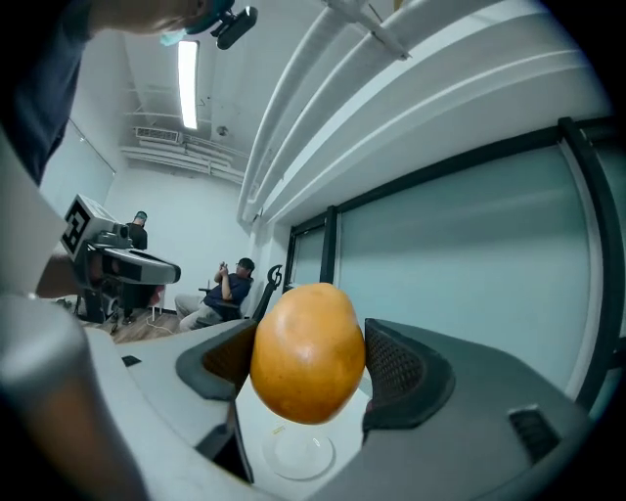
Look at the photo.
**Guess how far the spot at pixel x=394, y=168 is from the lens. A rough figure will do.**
77 cm.

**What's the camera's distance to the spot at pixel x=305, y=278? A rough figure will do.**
178 cm.

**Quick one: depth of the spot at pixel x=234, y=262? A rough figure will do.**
272 cm.

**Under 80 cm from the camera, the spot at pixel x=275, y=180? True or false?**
False.

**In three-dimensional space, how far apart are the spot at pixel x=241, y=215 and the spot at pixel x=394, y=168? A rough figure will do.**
257 cm.

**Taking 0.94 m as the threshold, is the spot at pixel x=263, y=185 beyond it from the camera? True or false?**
True.

